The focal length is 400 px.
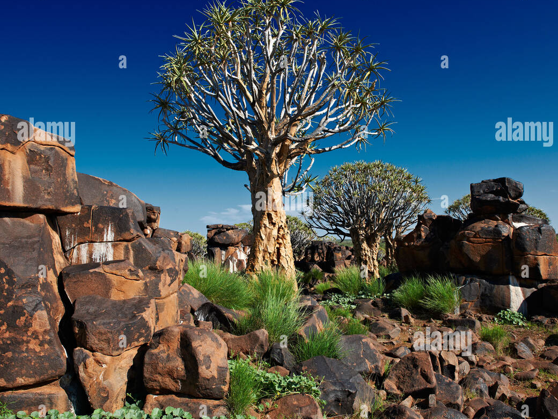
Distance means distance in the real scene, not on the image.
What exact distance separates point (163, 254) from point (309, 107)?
22.6ft

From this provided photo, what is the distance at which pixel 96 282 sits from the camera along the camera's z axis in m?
4.50

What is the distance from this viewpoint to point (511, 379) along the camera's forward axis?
20.4 ft

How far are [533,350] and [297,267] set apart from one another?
16.8m

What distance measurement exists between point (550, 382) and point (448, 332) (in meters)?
2.25

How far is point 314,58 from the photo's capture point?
11399 mm

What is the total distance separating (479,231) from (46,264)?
987 centimetres

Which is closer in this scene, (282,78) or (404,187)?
(282,78)

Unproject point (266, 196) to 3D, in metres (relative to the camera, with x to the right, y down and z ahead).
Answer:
(-0.33, -0.33, 10.77)

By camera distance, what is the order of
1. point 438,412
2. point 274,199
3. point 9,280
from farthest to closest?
point 274,199 > point 438,412 > point 9,280

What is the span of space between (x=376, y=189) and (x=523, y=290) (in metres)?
11.2

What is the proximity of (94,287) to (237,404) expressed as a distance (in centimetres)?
205

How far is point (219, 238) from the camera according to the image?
725 inches

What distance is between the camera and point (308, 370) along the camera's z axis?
5.04 meters

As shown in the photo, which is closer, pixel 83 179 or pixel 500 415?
pixel 500 415

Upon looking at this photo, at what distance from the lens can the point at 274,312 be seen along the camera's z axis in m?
6.08

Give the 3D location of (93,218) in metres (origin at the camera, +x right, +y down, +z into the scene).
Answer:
(-2.34, 0.12, 5.07)

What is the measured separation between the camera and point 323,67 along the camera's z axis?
36.0ft

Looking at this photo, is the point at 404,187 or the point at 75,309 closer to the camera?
the point at 75,309

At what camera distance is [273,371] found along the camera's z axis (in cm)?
495

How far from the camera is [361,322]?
8.74 meters

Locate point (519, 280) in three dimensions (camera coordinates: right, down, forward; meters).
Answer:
(6.14, 1.82, 10.06)

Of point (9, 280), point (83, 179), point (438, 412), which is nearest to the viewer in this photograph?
point (9, 280)
